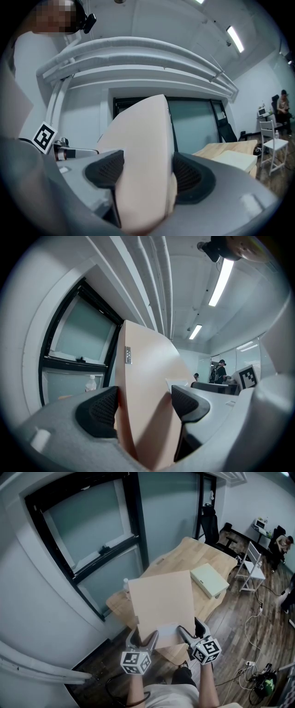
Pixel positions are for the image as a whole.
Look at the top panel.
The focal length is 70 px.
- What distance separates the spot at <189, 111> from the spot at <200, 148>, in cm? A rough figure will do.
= 88
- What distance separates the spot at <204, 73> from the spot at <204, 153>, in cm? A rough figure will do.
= 142
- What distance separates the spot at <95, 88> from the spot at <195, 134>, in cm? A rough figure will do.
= 205
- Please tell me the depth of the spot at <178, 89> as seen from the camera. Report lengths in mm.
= 1136
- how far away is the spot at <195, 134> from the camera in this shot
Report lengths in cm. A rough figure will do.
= 135
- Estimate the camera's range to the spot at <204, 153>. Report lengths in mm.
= 715
